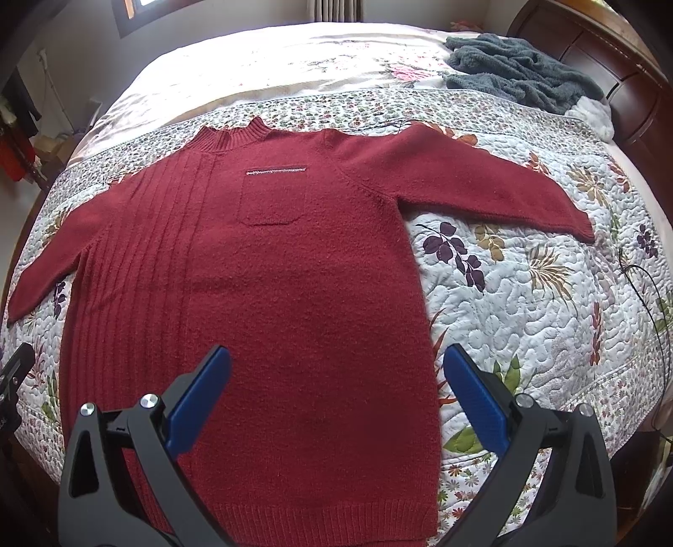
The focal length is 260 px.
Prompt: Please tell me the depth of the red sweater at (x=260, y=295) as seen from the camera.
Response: 25.0 centimeters

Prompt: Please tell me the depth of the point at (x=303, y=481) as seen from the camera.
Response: 17.6 centimeters

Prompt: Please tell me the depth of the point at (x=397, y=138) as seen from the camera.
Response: 33.9 centimeters

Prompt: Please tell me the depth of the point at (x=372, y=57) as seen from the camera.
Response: 55.7 centimeters

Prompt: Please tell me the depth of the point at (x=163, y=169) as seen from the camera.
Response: 35.1 centimeters

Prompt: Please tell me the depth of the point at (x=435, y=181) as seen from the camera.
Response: 30.4 centimeters

